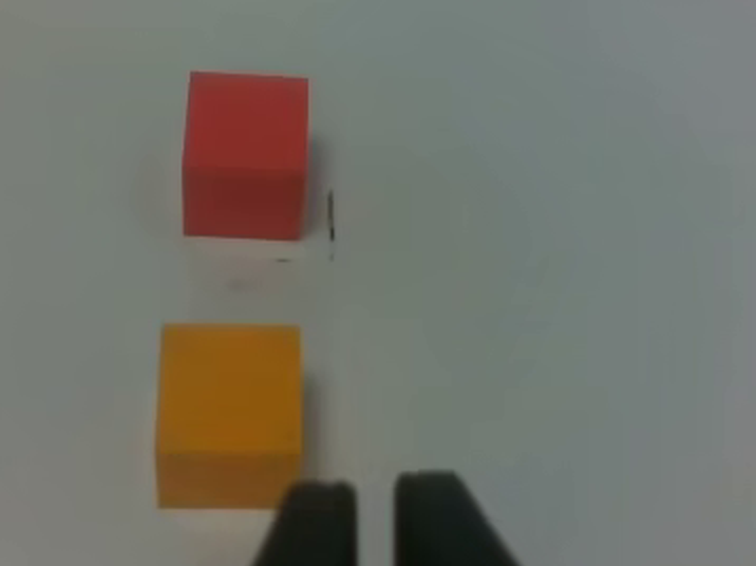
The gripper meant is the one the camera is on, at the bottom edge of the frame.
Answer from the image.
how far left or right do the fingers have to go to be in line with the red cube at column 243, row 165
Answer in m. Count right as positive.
-0.019
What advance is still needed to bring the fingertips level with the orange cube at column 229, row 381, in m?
0.216
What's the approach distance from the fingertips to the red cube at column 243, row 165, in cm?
28.4
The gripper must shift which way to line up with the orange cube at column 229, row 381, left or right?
left
